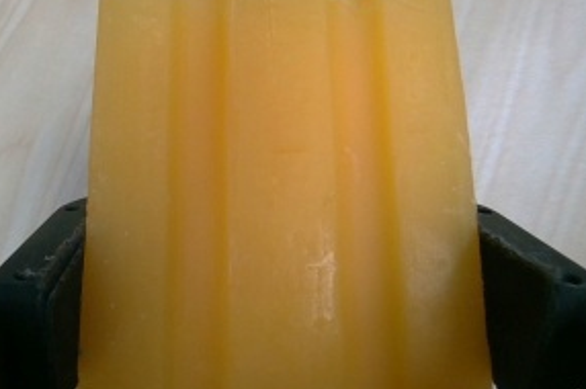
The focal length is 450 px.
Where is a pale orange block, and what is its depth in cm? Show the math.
Pixel: (283, 312)
Opposite edges: (89, 209), (474, 209)
Size in the image = 474 - 89 = 385 px
True size ≈ 6.7 cm
Distance from the camera = focal length * true size / size in the image = 450 * 6.7 / 385 = 7.8 cm
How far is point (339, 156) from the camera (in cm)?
7.8
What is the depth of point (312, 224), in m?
0.08
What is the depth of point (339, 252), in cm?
7.5
